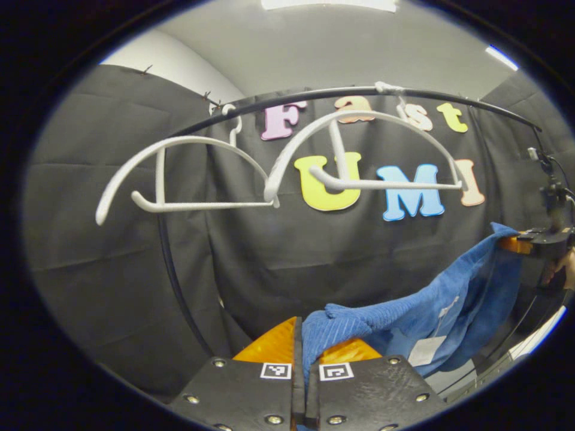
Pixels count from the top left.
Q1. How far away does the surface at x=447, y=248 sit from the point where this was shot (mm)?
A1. 690 mm.

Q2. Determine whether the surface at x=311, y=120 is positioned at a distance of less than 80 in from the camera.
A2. Yes.

